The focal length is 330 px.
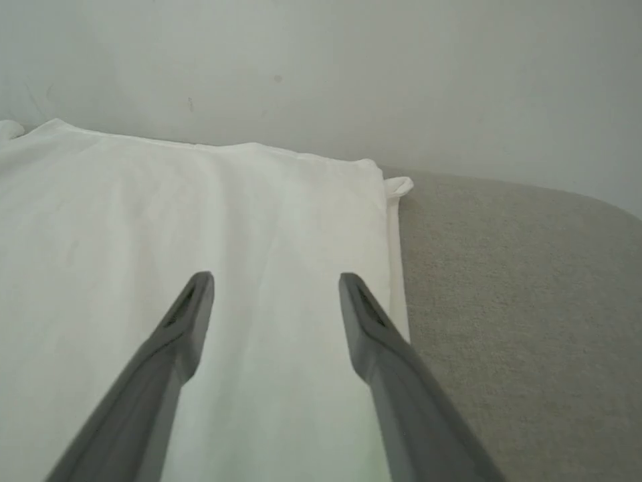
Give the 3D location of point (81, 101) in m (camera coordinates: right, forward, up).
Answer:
(-0.360, 0.448, 0.212)

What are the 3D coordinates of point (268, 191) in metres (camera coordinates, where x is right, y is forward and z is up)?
(-0.044, 0.272, 0.041)

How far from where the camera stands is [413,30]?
1.264ft

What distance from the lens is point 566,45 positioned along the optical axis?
0.392 m

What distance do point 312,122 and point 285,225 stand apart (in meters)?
0.270

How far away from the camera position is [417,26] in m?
0.383

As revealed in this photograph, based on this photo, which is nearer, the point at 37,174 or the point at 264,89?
the point at 37,174

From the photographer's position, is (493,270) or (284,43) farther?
(284,43)

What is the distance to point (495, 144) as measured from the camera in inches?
18.64

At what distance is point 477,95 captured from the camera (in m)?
0.431

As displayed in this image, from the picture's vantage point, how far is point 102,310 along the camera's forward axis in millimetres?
165

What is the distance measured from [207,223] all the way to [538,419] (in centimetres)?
21.9

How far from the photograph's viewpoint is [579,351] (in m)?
0.206

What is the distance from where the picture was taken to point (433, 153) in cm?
48.5

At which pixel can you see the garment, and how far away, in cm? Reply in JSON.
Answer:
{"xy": [118, 254], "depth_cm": 19.3}

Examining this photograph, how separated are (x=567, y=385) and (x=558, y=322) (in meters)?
0.046

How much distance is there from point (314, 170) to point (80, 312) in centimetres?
21.8

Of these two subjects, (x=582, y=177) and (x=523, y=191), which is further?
(x=582, y=177)
